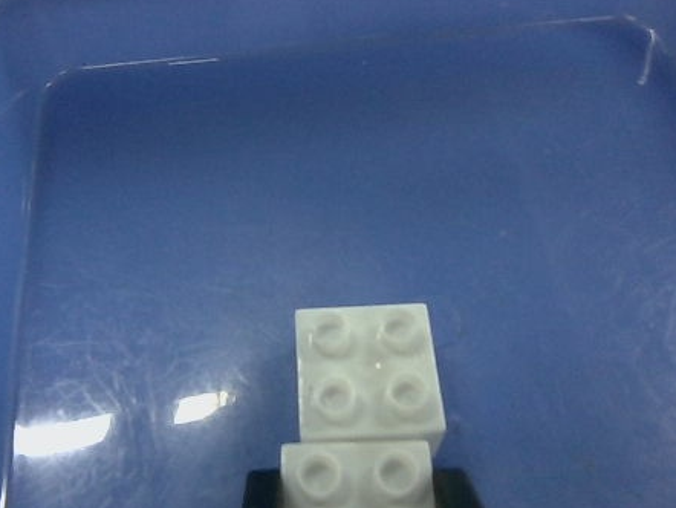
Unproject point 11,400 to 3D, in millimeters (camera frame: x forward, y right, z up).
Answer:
(176, -83, -37)

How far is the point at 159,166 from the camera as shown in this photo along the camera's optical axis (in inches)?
8.73

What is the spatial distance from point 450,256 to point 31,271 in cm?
12.0

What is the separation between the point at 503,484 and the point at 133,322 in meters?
0.103

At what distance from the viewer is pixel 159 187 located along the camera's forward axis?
21.7 cm

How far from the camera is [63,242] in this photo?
0.204 meters

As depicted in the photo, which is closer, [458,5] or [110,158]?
[110,158]

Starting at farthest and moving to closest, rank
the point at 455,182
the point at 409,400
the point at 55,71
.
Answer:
the point at 55,71 > the point at 455,182 > the point at 409,400

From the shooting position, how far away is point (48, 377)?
0.180 metres

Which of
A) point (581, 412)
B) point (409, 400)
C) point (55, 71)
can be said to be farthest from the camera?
point (55, 71)

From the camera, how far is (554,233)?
0.209 meters

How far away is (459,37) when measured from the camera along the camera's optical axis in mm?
258

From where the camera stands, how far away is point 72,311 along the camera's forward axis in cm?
19.1

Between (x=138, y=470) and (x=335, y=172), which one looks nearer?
(x=138, y=470)

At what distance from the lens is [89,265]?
0.200 meters

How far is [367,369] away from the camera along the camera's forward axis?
0.161 m

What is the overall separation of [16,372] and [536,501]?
0.435 feet

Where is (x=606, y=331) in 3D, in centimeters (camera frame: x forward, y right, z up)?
(19.0, 7.1, -2.1)

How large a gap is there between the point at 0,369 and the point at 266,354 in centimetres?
6.8

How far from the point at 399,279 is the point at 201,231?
0.060 metres

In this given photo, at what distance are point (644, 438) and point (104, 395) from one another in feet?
0.438

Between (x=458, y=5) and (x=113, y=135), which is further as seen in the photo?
(x=458, y=5)

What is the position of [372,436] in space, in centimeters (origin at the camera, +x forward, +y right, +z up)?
(15.2, 0.7, -3.9)
